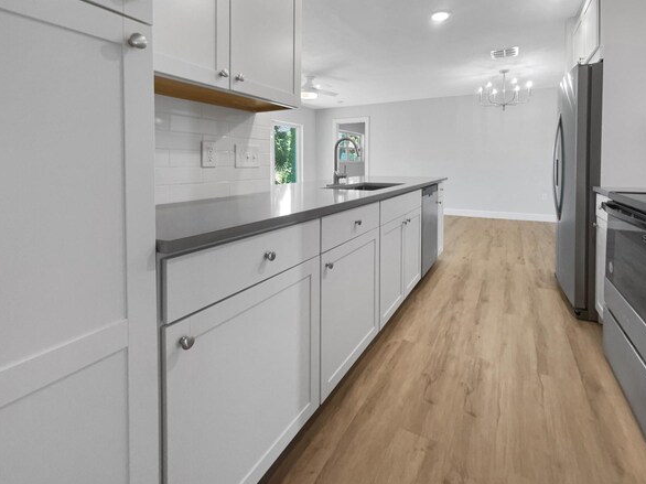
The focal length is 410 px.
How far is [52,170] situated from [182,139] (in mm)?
1124

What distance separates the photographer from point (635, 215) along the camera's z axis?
5.36 ft

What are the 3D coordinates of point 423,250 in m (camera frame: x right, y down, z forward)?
(0.83, 0.07, 3.34)

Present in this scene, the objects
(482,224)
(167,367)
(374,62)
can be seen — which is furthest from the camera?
(482,224)

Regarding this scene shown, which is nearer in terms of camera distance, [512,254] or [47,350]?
[47,350]

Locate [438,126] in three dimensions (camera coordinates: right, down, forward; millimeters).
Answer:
(2338, -2344, 8233)

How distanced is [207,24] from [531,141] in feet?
24.1

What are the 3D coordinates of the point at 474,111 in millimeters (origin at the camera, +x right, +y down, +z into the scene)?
(2916, -2499, 7793)

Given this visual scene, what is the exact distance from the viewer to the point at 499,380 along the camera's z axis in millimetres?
1933

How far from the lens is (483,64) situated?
220 inches

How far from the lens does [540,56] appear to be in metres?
5.16

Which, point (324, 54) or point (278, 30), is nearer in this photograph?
point (278, 30)

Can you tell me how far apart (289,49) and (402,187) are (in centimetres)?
110

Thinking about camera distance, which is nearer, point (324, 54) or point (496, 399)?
point (496, 399)

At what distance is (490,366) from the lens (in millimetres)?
2076

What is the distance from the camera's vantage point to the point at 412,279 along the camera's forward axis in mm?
3001

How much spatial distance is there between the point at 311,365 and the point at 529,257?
388 cm

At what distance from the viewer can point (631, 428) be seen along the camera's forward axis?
61.5 inches

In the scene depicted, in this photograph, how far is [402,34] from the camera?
4394mm

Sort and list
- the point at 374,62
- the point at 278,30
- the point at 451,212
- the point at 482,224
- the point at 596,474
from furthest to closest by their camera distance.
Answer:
the point at 451,212, the point at 482,224, the point at 374,62, the point at 278,30, the point at 596,474

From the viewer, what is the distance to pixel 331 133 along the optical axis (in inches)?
379

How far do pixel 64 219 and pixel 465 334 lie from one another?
2303 millimetres

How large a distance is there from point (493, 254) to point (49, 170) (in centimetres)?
474
